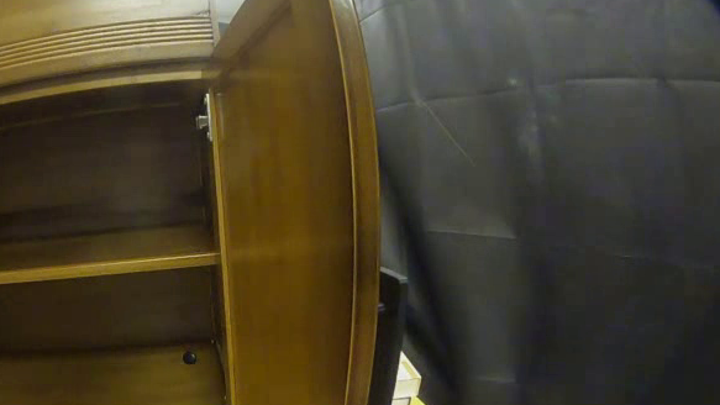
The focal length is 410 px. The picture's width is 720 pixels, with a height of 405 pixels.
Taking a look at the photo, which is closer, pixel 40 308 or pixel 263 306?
pixel 263 306

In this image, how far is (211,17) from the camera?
344 millimetres

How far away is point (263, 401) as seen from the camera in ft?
0.850

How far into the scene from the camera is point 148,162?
22.09 inches

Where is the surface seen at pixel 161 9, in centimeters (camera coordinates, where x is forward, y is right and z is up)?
(32.5, -17.4, 23.5)

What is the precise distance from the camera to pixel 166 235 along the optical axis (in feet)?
1.489

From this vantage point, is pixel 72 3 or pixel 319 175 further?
pixel 72 3

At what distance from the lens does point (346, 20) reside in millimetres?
128

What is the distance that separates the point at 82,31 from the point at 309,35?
0.306 metres

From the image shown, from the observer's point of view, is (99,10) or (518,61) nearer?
(99,10)

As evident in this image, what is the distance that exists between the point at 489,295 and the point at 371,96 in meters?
0.848

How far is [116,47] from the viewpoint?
0.305m

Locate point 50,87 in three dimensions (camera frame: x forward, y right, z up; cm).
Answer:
(27.9, -27.6, 14.4)

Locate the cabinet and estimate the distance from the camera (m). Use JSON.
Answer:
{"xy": [37, 180], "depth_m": 0.479}

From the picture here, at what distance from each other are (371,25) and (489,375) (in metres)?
1.172

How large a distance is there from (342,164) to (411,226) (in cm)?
96.6

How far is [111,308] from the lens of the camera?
1.834 ft

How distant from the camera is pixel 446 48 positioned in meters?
0.963
